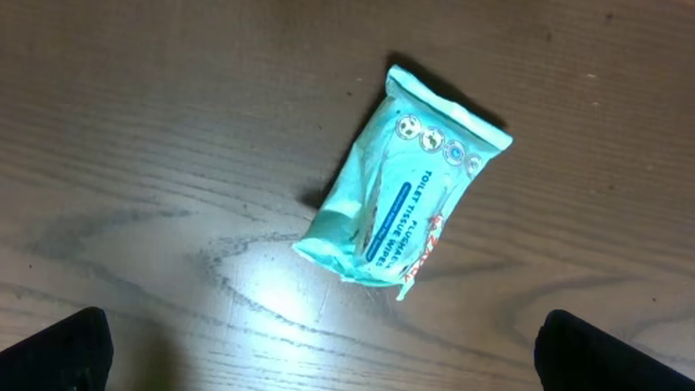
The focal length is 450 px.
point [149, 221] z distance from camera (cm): 27.5
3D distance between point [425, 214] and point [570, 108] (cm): 12.2
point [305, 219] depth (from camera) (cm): 28.7
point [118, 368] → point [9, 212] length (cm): 12.5
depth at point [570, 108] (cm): 28.7
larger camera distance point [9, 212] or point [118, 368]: point [118, 368]
